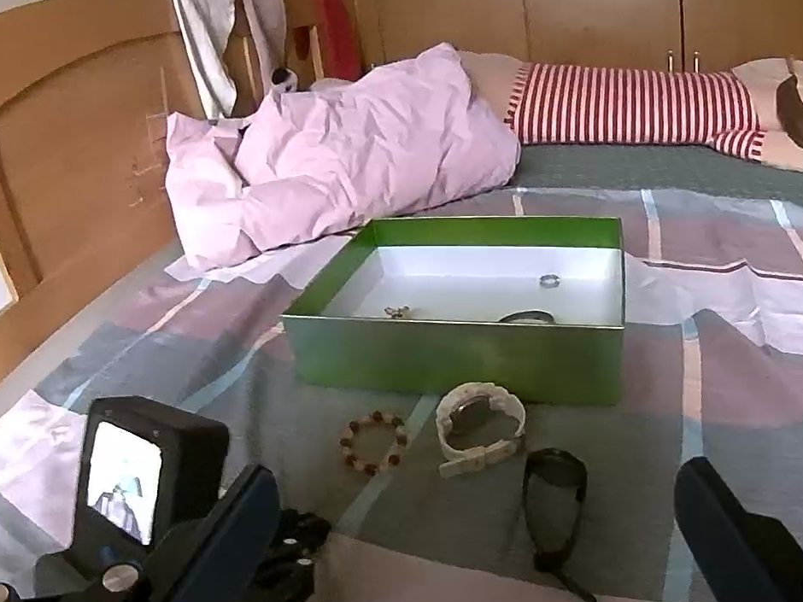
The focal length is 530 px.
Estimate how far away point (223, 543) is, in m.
0.08
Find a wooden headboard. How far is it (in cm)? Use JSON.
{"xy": [58, 95], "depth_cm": 48.1}
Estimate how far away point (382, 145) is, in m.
0.73
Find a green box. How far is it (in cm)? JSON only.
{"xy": [476, 269], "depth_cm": 57.6}
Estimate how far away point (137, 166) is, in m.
0.65
